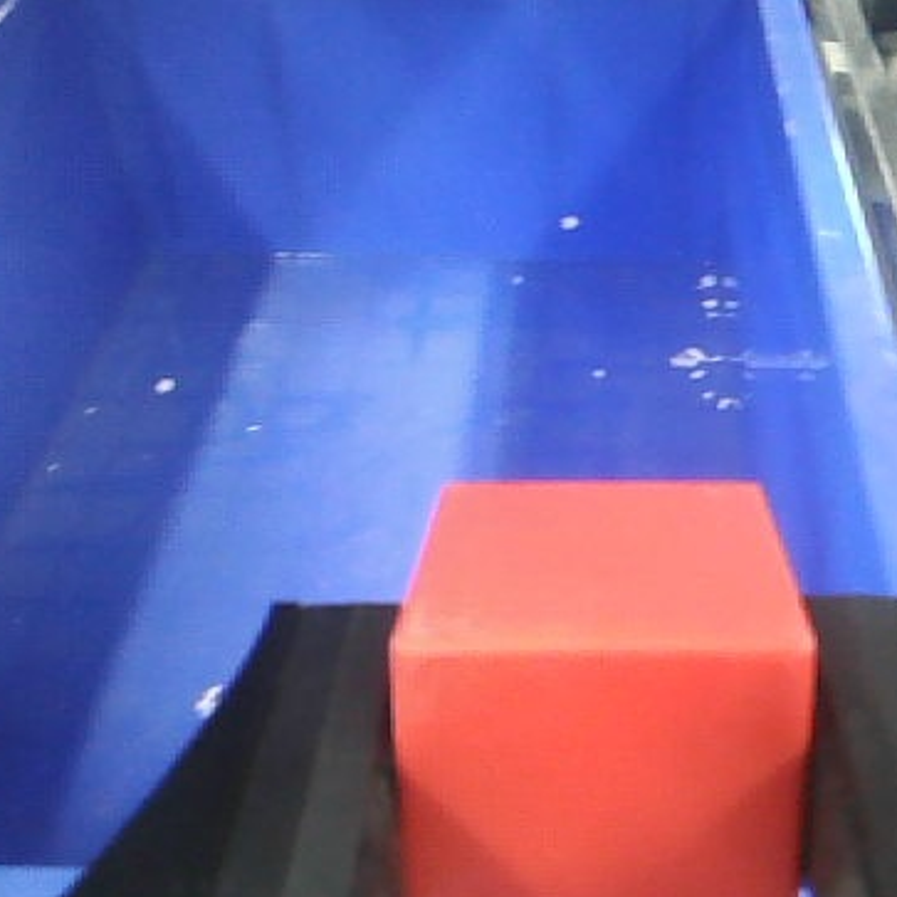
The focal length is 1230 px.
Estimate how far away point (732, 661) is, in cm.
9.7
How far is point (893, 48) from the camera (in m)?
0.88
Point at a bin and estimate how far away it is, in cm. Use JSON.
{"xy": [211, 255], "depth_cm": 66.4}
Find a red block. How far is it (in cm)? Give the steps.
Location: (606, 653)
Endpoints: (396, 732), (809, 732)
Span in pixels = 809 - 396 = 413 px
Real span ≈ 3.3 cm
Depth = focal length × real span / span in pixels = 1230 × 3.3 / 413 = 9.8 cm
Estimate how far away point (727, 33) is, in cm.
59.1
